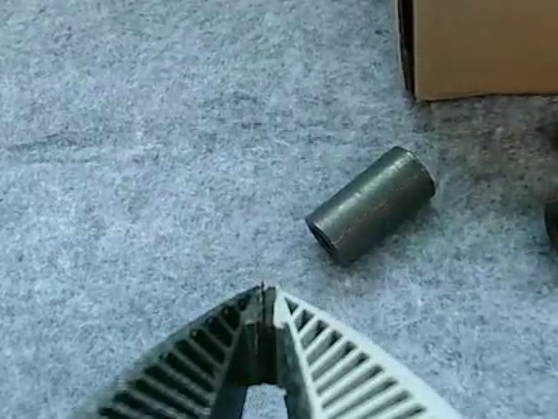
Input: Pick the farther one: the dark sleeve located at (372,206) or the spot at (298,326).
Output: dark sleeve located at (372,206)
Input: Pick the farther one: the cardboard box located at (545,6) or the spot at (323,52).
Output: spot at (323,52)
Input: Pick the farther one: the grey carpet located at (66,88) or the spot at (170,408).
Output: grey carpet located at (66,88)
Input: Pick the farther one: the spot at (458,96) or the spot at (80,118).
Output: spot at (80,118)
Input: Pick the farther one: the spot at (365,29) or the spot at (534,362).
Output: spot at (365,29)
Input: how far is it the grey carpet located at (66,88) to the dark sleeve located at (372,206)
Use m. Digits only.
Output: 0.124
